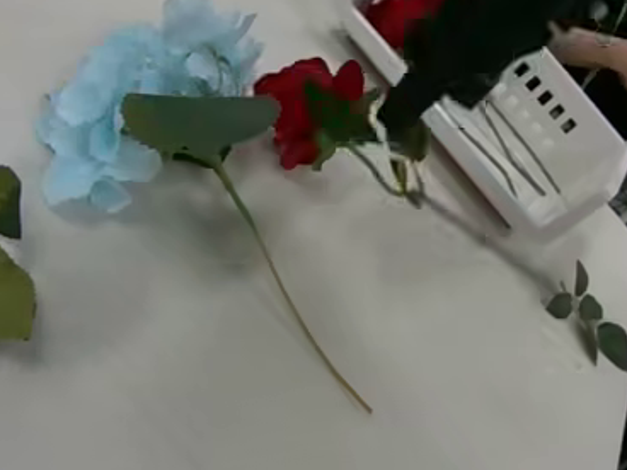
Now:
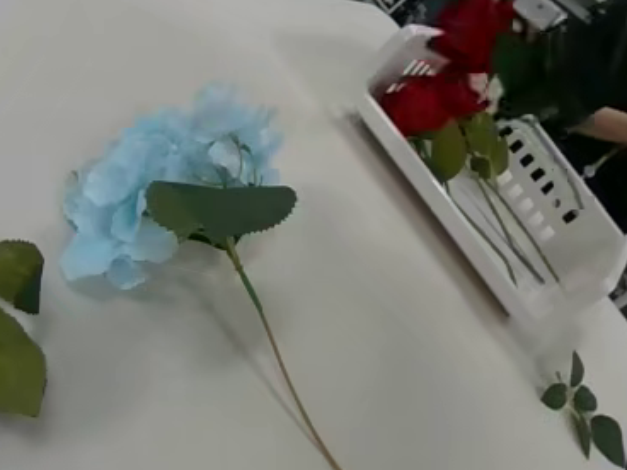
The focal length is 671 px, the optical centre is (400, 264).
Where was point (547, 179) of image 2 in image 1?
[544, 88]
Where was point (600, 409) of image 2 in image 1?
[606, 317]
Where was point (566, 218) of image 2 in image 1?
[565, 128]
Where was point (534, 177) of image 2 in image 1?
[529, 87]
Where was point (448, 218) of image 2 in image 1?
[443, 132]
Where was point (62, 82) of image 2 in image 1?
[25, 2]
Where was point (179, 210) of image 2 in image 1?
[157, 122]
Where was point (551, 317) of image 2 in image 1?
[552, 226]
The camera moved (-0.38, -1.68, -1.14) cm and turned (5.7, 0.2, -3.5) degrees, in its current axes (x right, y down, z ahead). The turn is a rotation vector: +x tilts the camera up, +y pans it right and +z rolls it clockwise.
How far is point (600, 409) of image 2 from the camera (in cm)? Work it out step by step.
Match in image 1: (606, 317)
Lens distortion: small
Corrected for the turn = (606, 317) rotated by (-5.7, -0.2, 3.5) degrees = (601, 397)
Disparity in y = 397 - 409 = -12 px
Pixels from centre = 397 - 264 = 133 px
Depth = (focal length * move down - pixels from centre * move ahead) / disparity = (671 * (-1.68) - 133 * (-1.14)) / (-12) = (-1127.28 - (-151.62)) / (-12) = -975.66 / (-12) = 81.3 cm
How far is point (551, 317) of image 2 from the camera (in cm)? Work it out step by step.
Match in image 1: (552, 226)
Lens distortion: small
Corrected for the turn = (552, 226) rotated by (-5.7, -0.2, 3.5) degrees = (550, 302)
Disparity in y = 302 - 317 = -15 px
Pixels from centre = 302 - 264 = 38 px
Depth = (focal length * move down - pixels from centre * move ahead) / disparity = (671 * (-1.68) - 38 * (-1.14)) / (-15) = (-1127.28 - (-43.32)) / (-15) = -1083.96 / (-15) = 72.3 cm
